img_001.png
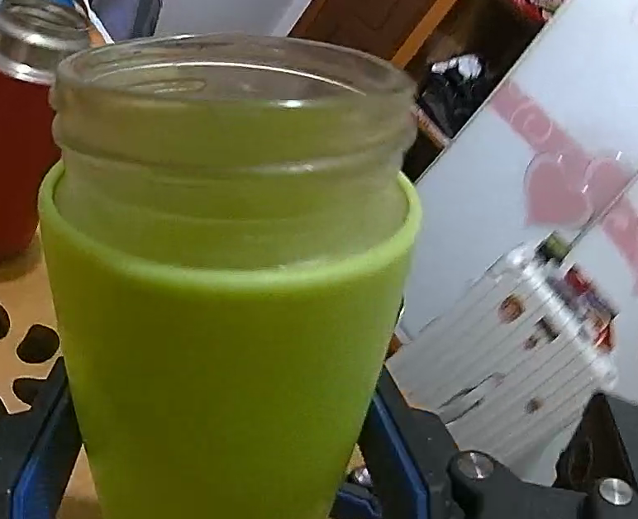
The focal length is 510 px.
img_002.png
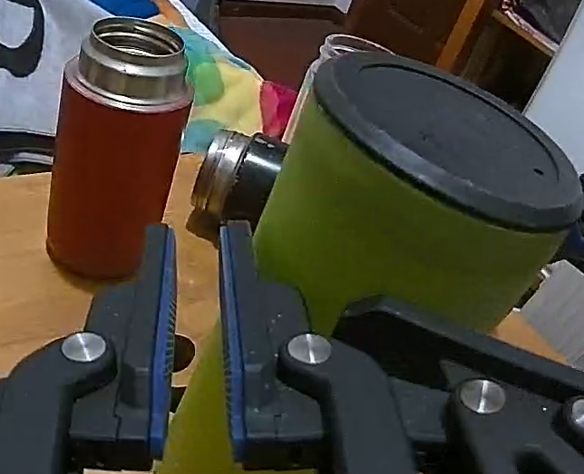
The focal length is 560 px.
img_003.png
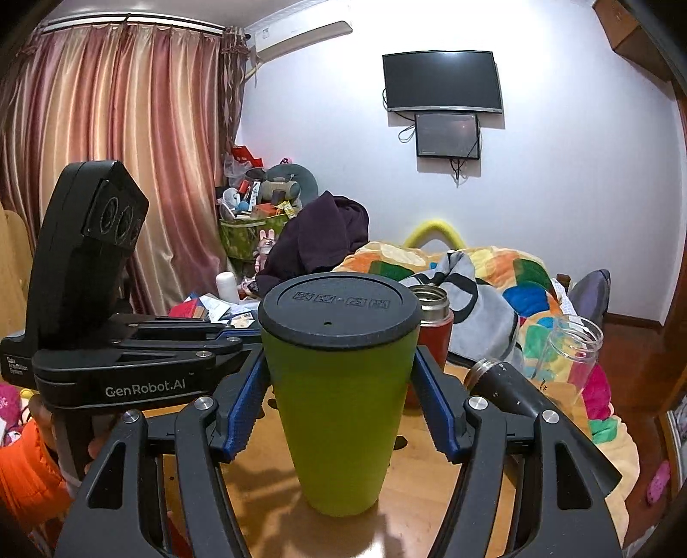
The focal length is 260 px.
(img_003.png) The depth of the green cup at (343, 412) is 8.9cm.
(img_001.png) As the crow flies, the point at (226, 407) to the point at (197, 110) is 3.8cm.
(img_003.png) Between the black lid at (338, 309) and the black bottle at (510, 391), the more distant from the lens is the black bottle.
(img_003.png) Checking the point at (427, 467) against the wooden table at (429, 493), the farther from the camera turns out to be the point at (427, 467).
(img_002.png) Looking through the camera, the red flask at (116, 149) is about 22.8cm away.
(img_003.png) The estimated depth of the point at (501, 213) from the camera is 140.3cm.
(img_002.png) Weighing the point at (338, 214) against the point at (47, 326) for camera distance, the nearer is the point at (338, 214).
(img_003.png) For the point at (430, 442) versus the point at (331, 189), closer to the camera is the point at (430, 442).
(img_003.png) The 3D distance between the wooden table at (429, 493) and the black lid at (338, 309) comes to 19.5cm.
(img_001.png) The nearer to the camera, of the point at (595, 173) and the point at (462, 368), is the point at (462, 368).
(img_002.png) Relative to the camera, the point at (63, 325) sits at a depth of 25.3cm.
